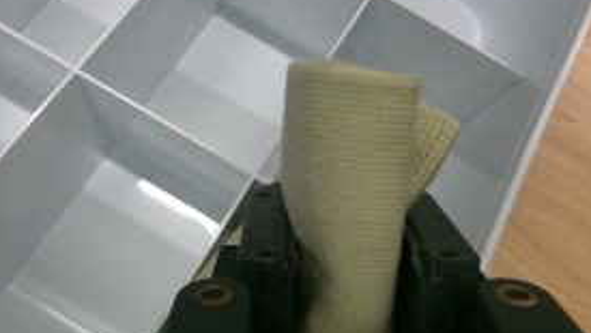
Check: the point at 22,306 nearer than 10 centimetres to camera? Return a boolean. false
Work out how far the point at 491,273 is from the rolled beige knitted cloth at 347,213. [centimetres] 14.2
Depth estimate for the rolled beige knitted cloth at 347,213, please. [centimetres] 7.7
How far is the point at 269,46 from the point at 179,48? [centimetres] 4.0
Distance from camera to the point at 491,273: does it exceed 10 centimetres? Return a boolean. true
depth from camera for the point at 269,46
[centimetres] 21.2
